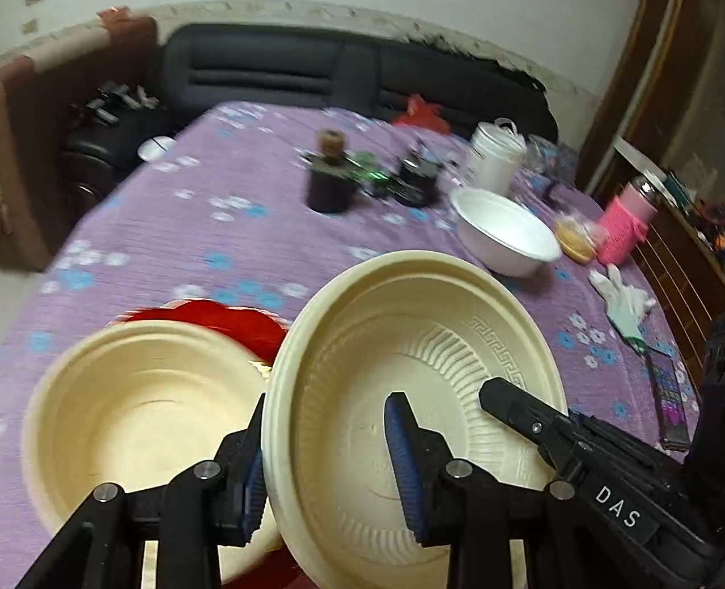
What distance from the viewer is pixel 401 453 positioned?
0.302ft

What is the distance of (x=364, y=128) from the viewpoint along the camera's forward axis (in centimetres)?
59.7

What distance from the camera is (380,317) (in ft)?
0.50

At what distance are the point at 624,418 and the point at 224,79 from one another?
162.3 cm

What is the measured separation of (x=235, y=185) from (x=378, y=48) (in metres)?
1.21

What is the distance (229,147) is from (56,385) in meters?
0.45

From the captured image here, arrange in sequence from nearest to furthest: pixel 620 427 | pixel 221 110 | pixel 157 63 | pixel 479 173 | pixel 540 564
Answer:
1. pixel 540 564
2. pixel 620 427
3. pixel 479 173
4. pixel 221 110
5. pixel 157 63

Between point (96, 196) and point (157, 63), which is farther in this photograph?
point (157, 63)

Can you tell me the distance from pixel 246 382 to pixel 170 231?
240mm

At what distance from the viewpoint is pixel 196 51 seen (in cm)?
110.1

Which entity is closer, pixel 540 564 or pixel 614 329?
pixel 540 564

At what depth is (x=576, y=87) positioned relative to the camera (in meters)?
1.35

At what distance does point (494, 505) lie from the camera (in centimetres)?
6.4

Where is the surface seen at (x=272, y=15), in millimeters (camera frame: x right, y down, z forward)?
(-378, -1302, 1192)

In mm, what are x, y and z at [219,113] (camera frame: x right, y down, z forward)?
(-261, -345, 554)

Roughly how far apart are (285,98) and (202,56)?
1.459ft

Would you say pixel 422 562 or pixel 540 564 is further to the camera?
pixel 422 562

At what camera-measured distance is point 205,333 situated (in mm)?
172

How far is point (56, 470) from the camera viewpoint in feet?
0.34

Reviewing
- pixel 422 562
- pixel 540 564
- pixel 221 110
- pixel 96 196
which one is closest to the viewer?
pixel 540 564

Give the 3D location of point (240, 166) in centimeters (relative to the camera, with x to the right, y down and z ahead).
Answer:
(-16.6, -17.9, 44.0)

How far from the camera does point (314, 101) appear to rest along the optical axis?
1.25m

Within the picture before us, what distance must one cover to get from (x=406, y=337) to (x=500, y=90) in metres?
1.57
